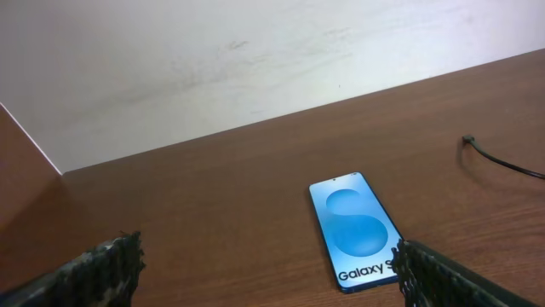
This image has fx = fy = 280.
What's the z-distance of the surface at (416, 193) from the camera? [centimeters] 32.5
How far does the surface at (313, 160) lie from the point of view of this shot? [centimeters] 44.0
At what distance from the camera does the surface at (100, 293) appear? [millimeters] 83
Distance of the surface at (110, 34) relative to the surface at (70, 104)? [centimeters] 18.8
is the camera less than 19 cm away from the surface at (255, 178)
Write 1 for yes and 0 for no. 0
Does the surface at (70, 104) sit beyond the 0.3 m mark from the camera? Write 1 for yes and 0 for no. 1
